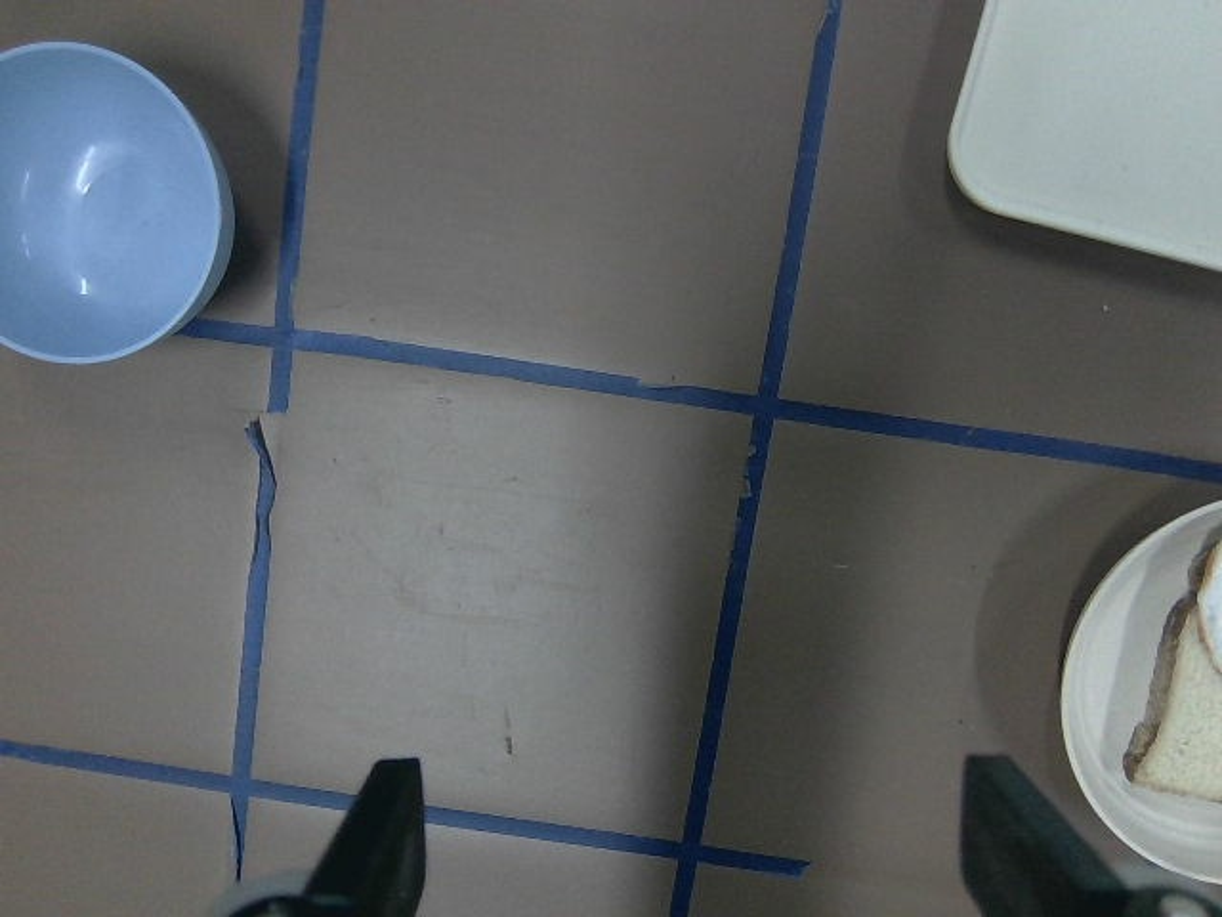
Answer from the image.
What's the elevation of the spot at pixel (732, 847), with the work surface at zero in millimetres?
Its height is 0 mm.
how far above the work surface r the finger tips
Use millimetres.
The tips are 285 mm up.
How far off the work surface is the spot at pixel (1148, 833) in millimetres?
Its height is 18 mm.
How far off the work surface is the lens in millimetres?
The camera is at 436 mm.
